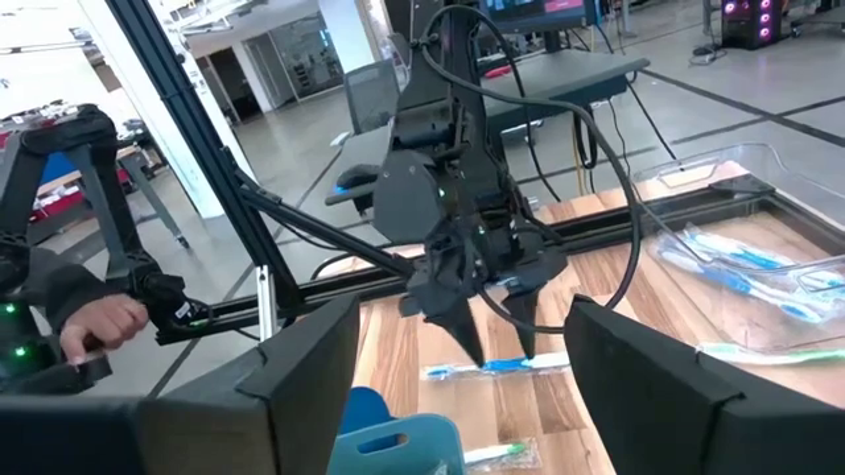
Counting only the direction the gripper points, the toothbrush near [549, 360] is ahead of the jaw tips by 305 mm.
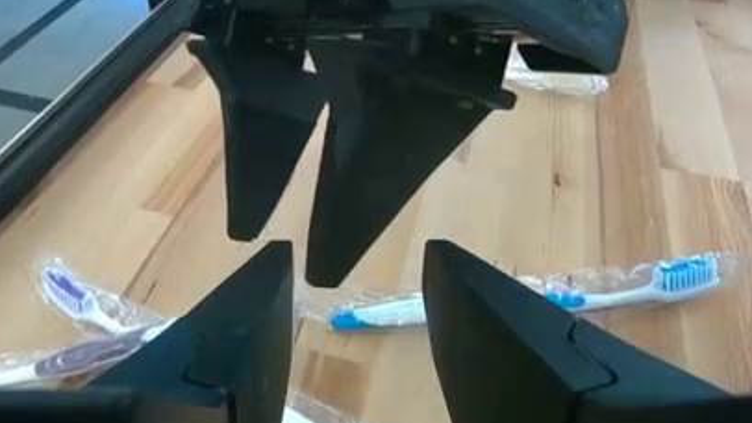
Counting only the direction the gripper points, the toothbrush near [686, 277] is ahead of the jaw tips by 150 mm.
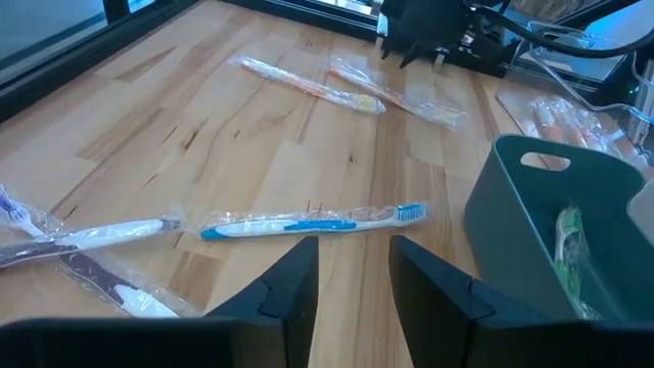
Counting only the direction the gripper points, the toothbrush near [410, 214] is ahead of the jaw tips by 165 mm.
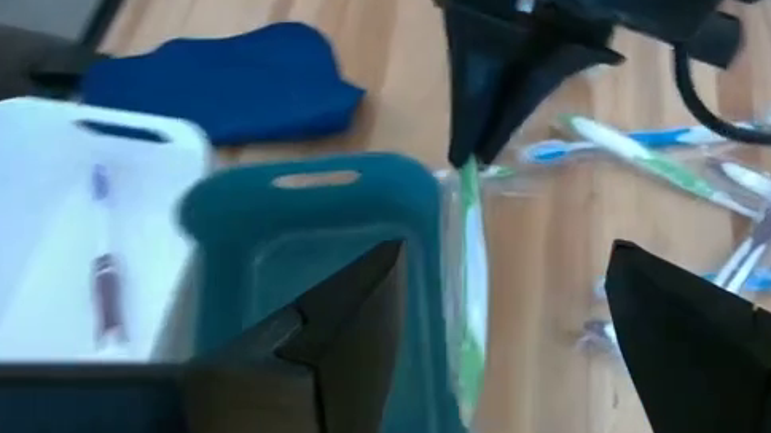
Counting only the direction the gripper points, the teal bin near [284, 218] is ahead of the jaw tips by 209 mm.
